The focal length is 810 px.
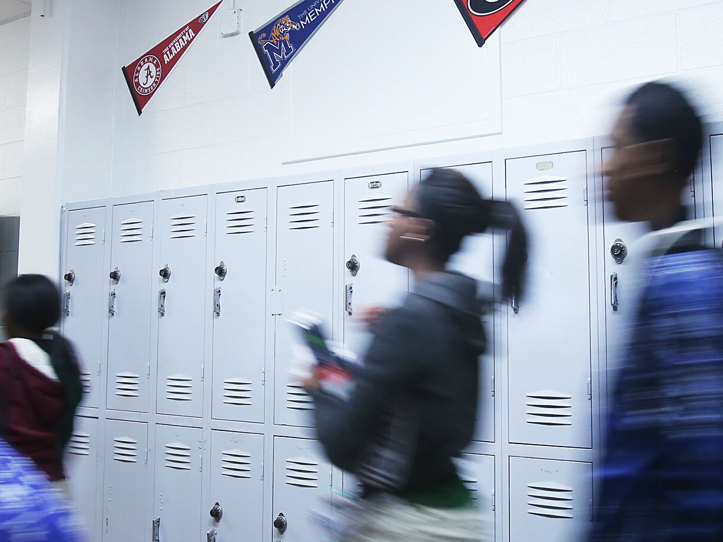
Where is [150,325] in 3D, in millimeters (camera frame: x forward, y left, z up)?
(3502, 916, -236)

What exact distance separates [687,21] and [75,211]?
9.20 feet

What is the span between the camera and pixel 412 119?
10.9ft

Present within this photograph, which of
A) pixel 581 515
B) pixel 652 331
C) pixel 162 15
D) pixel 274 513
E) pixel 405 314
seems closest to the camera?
pixel 652 331

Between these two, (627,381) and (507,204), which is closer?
(627,381)

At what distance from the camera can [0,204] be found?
4696mm

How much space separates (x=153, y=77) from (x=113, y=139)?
1.38 feet

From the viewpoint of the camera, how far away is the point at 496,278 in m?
2.60

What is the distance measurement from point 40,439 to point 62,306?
1564mm

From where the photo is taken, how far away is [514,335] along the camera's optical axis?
261cm

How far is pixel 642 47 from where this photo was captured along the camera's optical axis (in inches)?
111

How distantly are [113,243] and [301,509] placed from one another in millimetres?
1528

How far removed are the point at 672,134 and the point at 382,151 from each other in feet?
7.38

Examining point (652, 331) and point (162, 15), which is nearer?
point (652, 331)

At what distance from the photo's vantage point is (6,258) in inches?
178

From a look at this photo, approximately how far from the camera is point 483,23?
10.4 ft

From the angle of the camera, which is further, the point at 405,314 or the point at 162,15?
the point at 162,15

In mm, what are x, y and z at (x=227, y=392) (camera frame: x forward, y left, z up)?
(3220, 535, -484)

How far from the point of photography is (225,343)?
324cm

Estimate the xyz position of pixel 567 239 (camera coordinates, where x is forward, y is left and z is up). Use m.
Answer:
(2.56, -0.65, 0.10)

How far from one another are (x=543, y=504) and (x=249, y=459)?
1.18 metres

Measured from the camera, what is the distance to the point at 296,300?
10.0 ft

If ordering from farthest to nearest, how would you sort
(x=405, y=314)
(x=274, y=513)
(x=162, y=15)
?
(x=162, y=15)
(x=274, y=513)
(x=405, y=314)
